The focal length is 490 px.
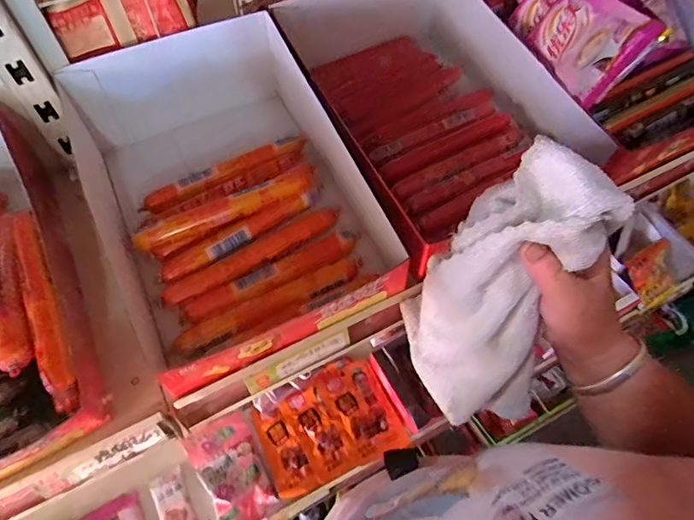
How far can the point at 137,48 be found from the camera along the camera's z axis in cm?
43.6

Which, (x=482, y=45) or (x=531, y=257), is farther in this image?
(x=482, y=45)

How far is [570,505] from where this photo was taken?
0.264 m

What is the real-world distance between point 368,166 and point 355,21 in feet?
1.012

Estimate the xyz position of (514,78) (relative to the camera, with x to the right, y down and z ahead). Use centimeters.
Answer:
(16.6, -17.9, 48.3)

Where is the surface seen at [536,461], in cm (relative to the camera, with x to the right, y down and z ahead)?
(11.9, 12.6, 30.7)

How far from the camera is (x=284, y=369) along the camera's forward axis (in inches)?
15.18

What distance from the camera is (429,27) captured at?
55.4 cm

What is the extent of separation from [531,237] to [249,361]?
0.217 meters

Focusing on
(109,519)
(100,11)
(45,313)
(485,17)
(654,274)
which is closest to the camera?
(45,313)

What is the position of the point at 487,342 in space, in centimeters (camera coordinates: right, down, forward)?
(9.5, 5.6, 33.1)

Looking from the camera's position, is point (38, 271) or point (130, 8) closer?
point (38, 271)

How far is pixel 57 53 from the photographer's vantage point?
1.326 ft

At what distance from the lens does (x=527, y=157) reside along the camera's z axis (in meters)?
0.279

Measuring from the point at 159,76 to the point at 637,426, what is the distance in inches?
19.56

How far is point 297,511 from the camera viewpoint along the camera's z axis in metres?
0.681

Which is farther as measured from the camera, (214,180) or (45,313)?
(214,180)

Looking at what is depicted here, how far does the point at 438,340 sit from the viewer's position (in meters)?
0.346

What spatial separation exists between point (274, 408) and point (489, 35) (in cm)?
57.0

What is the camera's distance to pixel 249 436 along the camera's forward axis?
0.720 metres

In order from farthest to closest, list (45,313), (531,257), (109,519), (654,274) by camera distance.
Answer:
1. (654,274)
2. (109,519)
3. (45,313)
4. (531,257)

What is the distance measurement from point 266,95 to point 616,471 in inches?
17.30

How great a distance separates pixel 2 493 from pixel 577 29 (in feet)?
1.856
